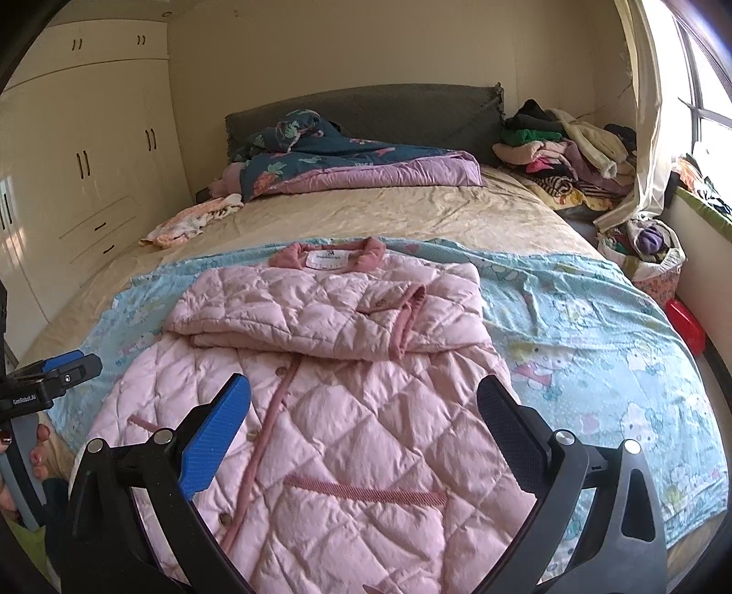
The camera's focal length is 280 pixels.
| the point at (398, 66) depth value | 1.58 m |
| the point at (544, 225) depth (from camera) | 0.73 m |
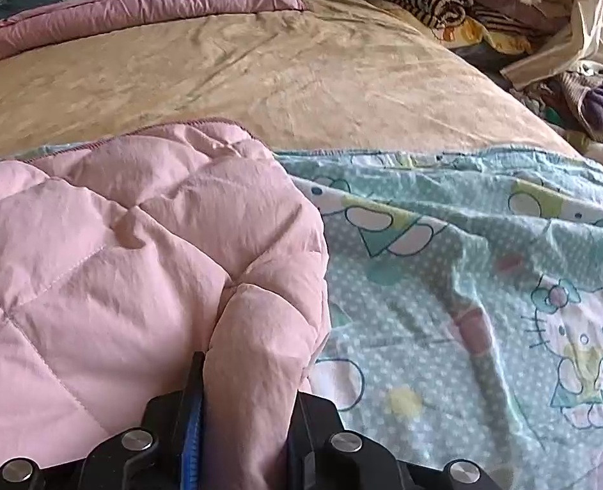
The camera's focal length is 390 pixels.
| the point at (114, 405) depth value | 0.09 m |
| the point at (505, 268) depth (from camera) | 0.24 m |
